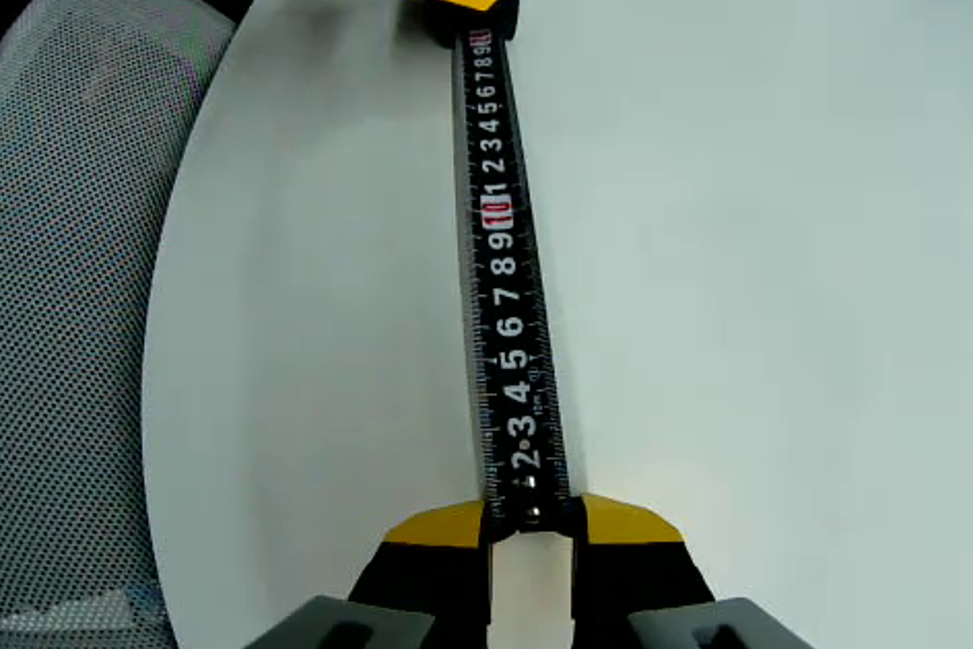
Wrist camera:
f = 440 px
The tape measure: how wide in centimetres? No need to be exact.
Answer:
2 cm
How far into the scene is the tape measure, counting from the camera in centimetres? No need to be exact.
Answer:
12 cm
